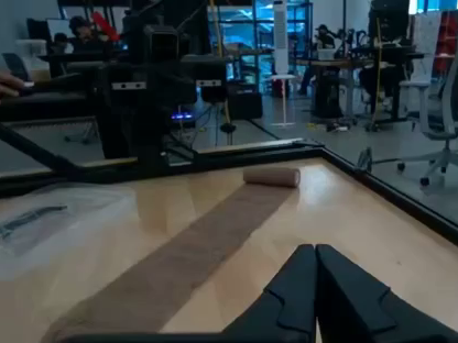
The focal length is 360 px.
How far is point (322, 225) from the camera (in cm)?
50.4
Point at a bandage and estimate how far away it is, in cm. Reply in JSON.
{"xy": [181, 258], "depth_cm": 43.6}
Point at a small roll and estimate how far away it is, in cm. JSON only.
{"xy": [270, 177], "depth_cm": 65.1}
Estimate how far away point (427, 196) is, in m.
2.543
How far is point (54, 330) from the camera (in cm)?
32.9
